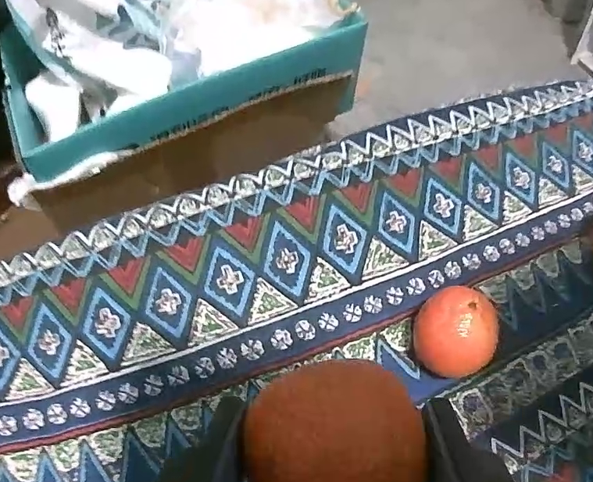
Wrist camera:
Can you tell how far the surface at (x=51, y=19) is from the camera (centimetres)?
The depth is 36.9 cm.
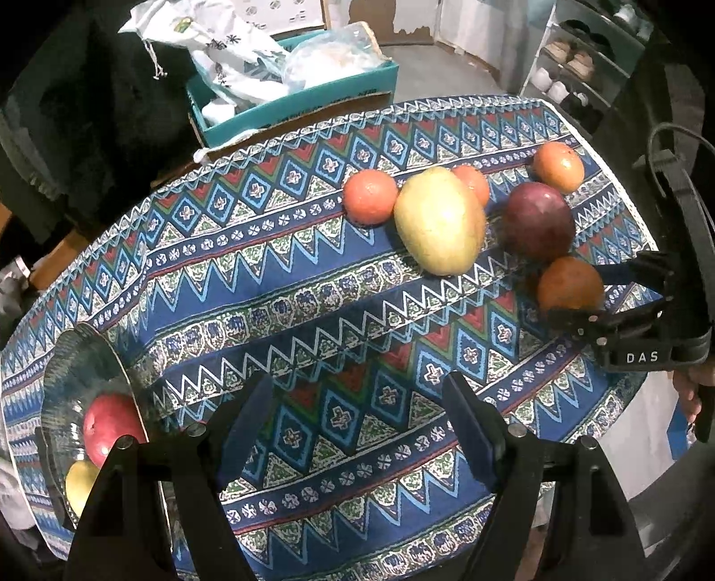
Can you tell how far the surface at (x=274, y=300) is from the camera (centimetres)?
The depth is 19.7 cm.
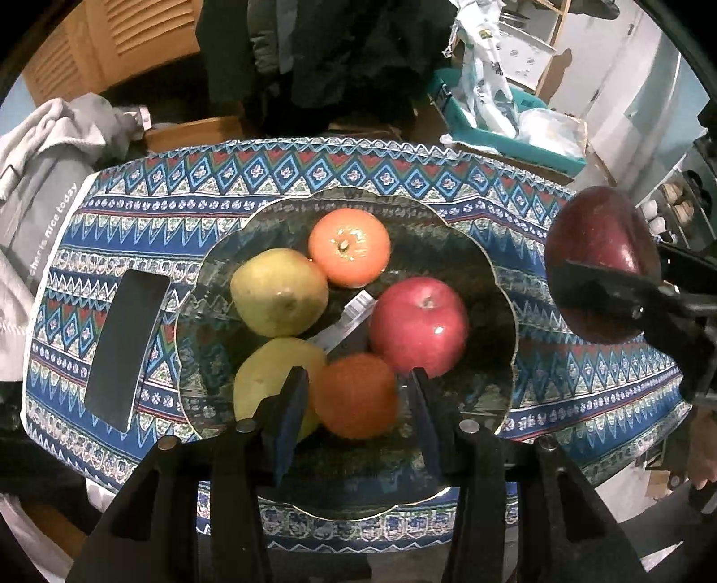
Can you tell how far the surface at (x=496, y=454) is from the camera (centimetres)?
The depth is 6.0 cm.
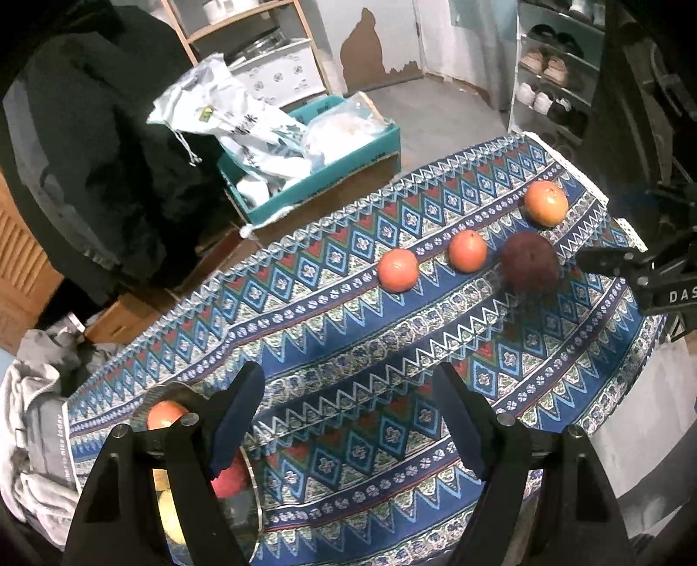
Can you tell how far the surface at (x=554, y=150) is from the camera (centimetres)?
The depth is 31.5 cm.
